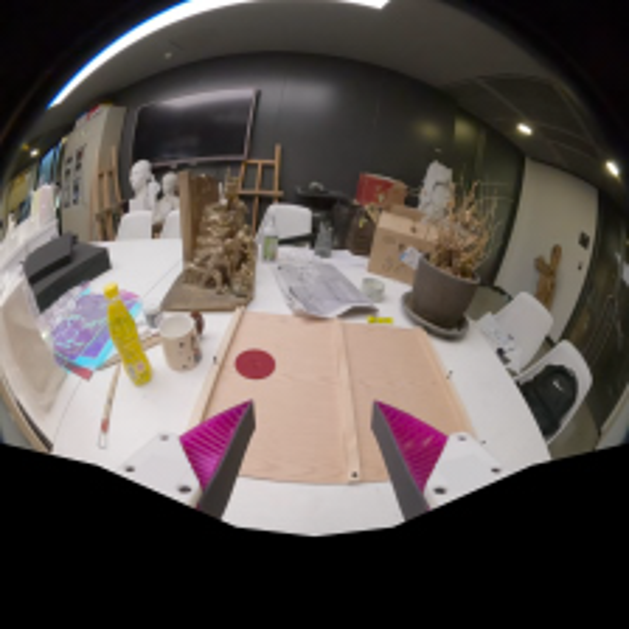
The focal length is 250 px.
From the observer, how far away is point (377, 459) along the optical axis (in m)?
0.368

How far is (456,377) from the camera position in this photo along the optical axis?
0.567 metres

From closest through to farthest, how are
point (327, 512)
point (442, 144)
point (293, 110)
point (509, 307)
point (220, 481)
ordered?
point (220, 481) → point (327, 512) → point (509, 307) → point (293, 110) → point (442, 144)

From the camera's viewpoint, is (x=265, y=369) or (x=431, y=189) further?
(x=431, y=189)

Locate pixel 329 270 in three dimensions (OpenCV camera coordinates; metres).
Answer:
(0.061, -0.172, 0.982)

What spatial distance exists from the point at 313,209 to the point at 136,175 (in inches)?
78.83

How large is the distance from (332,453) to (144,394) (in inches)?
15.43

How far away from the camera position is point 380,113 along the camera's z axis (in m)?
1.867

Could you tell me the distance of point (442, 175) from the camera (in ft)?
6.178

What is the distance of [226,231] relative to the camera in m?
0.748

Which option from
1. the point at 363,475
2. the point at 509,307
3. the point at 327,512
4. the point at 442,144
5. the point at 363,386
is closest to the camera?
the point at 327,512

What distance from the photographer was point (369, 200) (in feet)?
6.694

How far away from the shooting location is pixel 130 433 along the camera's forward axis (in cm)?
31.2

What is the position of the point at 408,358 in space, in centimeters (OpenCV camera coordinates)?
(24.8, 11.8, 61.2)

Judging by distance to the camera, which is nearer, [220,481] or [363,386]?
[220,481]

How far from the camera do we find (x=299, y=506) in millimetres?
285

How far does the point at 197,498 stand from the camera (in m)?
0.060

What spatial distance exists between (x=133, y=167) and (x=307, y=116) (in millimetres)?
1932

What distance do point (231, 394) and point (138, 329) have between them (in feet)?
1.162

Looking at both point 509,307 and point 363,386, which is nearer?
point 363,386

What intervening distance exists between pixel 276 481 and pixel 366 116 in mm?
2873

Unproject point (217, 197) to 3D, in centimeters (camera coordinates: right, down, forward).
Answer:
(-43.4, -51.6, 94.7)

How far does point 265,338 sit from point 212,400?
22.3cm
